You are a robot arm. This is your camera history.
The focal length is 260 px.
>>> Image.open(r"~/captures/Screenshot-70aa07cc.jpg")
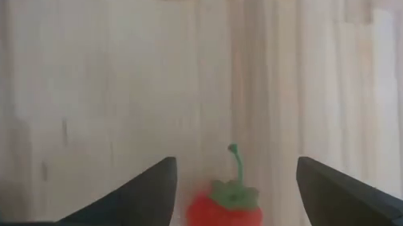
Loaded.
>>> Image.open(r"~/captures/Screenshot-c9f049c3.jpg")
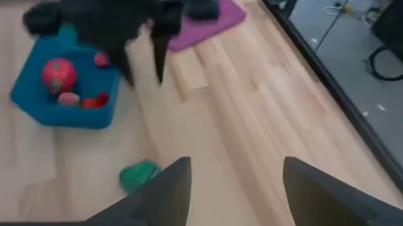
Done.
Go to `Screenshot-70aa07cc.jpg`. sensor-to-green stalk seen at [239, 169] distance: 159 millimetres
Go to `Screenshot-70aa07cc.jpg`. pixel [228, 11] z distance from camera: 157 millimetres
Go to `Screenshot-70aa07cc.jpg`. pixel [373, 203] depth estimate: 62 millimetres
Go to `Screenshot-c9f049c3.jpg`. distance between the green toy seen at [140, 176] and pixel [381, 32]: 2585 millimetres
